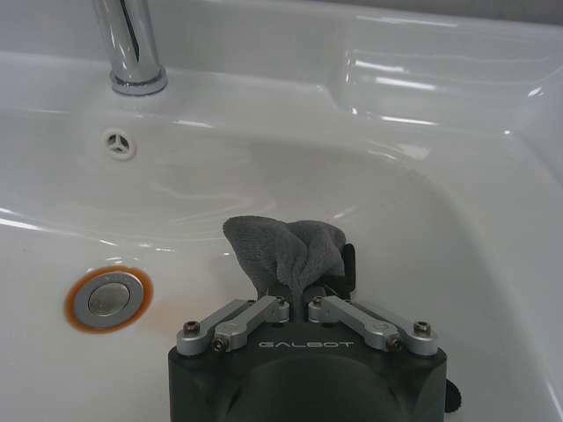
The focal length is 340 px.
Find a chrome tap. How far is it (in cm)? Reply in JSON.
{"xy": [137, 74], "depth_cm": 28.2}
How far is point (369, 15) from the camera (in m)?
0.294
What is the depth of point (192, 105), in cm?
29.1
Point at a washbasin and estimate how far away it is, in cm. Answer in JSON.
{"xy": [399, 127], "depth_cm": 29.4}
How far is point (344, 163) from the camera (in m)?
0.274
